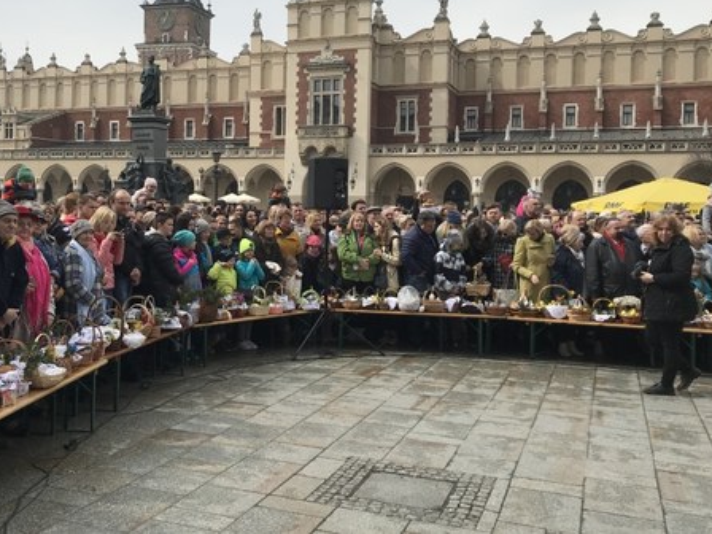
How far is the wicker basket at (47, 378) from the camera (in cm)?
590.6
